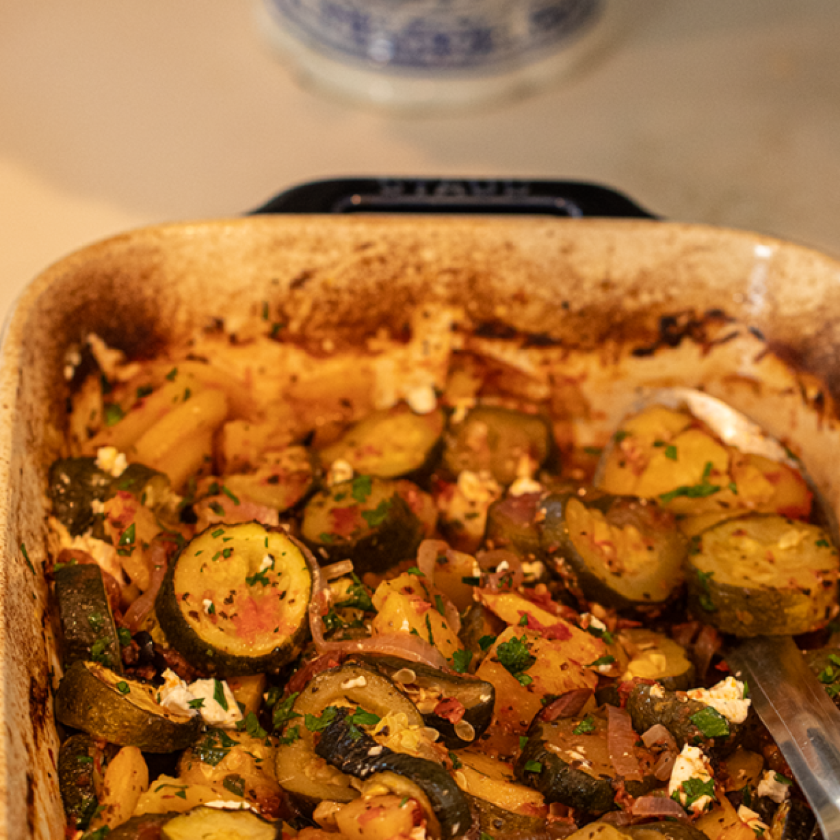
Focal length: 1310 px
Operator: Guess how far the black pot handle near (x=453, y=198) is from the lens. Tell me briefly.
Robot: About 361 millimetres.
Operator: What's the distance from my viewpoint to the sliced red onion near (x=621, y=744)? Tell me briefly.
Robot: About 262 millimetres.
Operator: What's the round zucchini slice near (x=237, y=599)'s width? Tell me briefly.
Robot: 33 millimetres or so.
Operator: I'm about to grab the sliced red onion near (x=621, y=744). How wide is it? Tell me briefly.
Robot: 6 millimetres wide.
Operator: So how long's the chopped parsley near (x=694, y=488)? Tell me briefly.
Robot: Best guess, 14 millimetres.
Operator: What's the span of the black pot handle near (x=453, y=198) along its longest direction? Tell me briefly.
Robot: 110 millimetres end to end.
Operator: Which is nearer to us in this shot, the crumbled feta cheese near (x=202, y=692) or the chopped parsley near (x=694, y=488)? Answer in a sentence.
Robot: The crumbled feta cheese sits closer.
